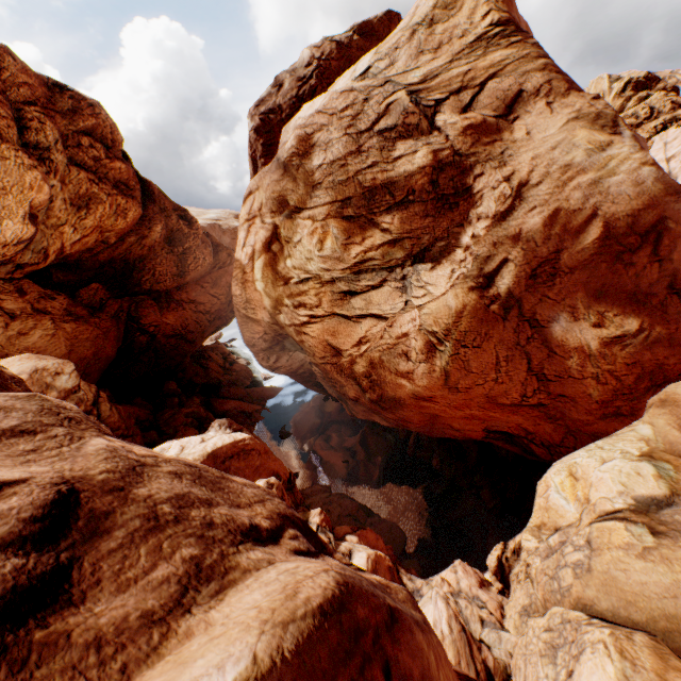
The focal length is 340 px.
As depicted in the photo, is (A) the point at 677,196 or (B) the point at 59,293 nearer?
(A) the point at 677,196

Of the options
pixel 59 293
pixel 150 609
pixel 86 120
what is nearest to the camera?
pixel 150 609

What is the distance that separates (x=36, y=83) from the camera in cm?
2134

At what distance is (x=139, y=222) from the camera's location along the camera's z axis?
29.5 meters

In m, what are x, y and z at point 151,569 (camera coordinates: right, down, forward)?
(-1.78, 2.16, 3.21)

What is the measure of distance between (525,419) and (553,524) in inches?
206

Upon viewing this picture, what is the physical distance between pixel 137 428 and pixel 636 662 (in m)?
31.8

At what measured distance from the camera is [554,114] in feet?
53.9

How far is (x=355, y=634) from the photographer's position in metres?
3.06

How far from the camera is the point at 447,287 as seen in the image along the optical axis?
52.3ft

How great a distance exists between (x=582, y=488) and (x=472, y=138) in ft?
51.9

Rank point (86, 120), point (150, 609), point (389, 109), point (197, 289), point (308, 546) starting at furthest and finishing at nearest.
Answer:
1. point (197, 289)
2. point (86, 120)
3. point (389, 109)
4. point (308, 546)
5. point (150, 609)

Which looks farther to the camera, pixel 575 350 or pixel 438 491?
pixel 438 491

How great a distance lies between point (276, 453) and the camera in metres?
38.3

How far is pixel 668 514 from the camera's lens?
7.89 meters

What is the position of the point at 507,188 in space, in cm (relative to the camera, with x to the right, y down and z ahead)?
(753, -686, 1541)

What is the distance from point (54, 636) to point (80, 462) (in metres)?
2.43

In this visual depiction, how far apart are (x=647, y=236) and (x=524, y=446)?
10516mm

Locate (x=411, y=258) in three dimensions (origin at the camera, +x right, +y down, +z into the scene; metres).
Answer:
(3.68, -4.28, 17.69)

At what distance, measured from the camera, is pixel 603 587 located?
7.96m

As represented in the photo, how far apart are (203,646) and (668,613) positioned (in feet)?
29.9

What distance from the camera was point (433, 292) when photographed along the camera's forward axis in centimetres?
1614

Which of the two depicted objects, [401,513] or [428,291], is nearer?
[428,291]
